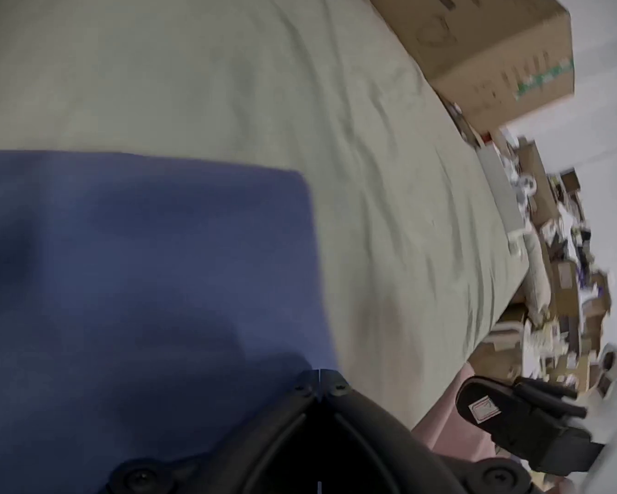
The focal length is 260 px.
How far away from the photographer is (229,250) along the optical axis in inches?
5.16

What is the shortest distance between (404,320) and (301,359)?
10.9 centimetres

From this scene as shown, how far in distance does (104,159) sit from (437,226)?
0.326m

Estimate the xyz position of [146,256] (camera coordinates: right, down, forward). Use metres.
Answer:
(-0.074, 0.003, 0.106)

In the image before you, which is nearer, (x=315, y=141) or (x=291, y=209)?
(x=291, y=209)

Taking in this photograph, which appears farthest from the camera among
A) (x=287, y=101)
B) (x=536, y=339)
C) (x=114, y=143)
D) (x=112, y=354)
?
(x=536, y=339)

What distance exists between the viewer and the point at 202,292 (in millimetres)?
117

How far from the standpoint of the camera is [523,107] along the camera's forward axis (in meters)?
0.670

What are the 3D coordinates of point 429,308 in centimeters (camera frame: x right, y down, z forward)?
(11.9, 5.9, 23.6)

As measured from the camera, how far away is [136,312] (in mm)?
97

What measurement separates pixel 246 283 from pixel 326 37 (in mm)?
349

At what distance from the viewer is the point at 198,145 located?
5.56 inches

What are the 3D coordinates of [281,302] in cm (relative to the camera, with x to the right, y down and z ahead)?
(-1.5, 3.1, 14.1)

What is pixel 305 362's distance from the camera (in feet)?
0.456

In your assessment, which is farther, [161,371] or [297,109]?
[297,109]

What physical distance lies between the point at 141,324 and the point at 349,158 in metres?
0.200

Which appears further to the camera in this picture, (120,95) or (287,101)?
(287,101)

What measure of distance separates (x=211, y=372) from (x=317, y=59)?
1.026 ft

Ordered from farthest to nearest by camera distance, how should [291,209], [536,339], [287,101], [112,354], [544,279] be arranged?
[544,279]
[536,339]
[287,101]
[291,209]
[112,354]

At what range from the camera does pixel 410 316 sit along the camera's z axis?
0.213 m

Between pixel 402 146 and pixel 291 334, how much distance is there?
0.890 ft

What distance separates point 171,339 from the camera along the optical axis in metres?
0.103

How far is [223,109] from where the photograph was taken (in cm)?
15.8
